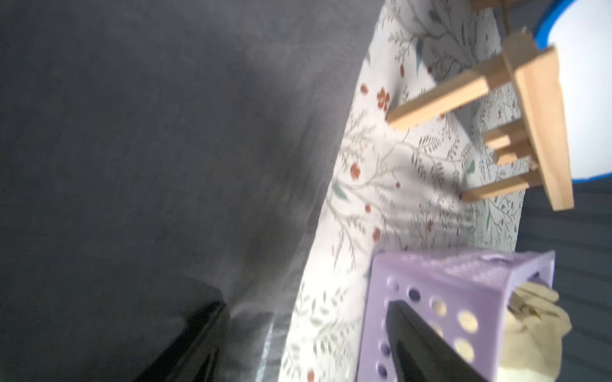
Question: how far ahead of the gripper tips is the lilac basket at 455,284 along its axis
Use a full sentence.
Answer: The lilac basket at 455,284 lies ahead of the gripper tips, along the gripper axis, by 2.5 centimeters.

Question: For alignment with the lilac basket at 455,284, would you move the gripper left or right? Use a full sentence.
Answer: To grasp the lilac basket at 455,284, the jaws have to slide right.

